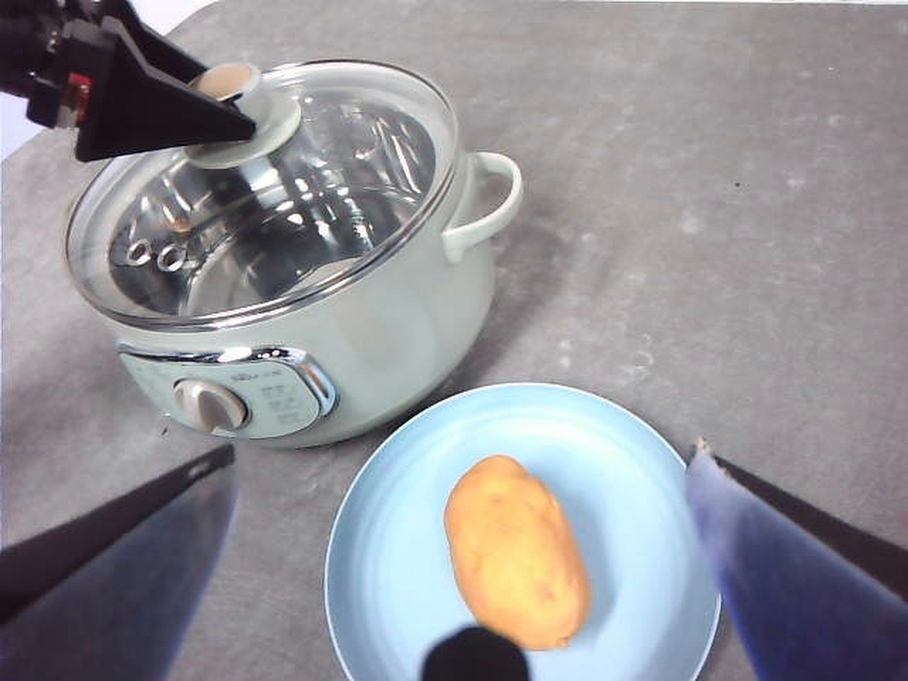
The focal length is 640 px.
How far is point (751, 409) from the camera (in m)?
0.376
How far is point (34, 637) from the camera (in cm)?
7.4
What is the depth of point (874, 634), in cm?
8.1
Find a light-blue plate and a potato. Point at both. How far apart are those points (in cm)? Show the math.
Light-blue plate: pixel (613, 474), depth ~ 36.3 cm
Potato: pixel (521, 578), depth ~ 28.6 cm
Difference across the image ~ 6.6 cm
Depth difference = 36.3 - 28.6 = 7.7 cm
Total distance = sqrt(difference across the image**2 + depth difference**2) = sqrt(6.6**2 + 7.7**2) = 10.1 cm
